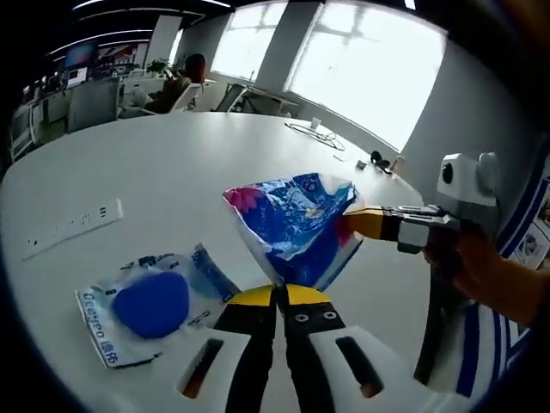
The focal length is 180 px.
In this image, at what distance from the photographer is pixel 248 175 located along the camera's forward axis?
47.0cm

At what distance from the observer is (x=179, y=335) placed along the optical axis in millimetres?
145

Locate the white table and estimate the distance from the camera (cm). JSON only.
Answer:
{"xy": [172, 172], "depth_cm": 36.8}

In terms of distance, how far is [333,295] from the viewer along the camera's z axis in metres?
0.27

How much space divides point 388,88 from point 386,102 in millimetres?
187

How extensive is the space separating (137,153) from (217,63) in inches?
162.40

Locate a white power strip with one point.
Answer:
(64, 228)

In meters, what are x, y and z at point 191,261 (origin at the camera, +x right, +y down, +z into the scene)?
(-0.126, 0.078, 0.226)

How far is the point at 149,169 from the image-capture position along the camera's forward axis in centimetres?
34.6

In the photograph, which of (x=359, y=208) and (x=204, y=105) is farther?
(x=204, y=105)

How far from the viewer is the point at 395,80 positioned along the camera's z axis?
134.1 centimetres

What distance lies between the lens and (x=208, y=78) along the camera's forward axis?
3.19m

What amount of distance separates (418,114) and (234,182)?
6.675 feet

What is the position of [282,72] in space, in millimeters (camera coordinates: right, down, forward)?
(30, -1938, 2135)

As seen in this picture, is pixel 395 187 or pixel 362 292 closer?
pixel 362 292

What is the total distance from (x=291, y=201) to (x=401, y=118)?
2.08 meters

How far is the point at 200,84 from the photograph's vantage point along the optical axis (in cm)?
122.3

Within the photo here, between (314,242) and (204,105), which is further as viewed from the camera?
(204,105)

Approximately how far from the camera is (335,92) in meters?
1.87
